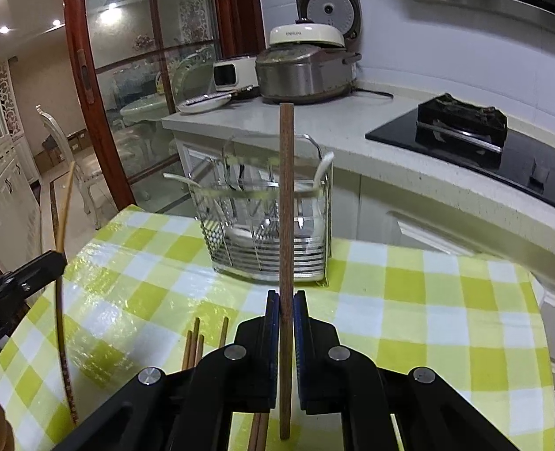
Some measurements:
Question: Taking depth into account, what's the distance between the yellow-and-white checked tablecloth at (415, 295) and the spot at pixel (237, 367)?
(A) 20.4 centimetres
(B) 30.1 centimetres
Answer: B

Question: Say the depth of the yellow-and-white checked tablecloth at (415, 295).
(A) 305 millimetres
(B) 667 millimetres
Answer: A

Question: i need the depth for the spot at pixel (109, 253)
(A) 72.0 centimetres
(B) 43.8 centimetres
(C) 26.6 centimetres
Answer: B

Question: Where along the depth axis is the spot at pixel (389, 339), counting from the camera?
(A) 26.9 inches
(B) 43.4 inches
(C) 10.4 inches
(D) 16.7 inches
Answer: C

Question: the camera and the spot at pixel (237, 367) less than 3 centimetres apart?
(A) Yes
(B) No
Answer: B

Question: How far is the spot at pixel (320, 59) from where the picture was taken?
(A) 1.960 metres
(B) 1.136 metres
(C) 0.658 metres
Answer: C

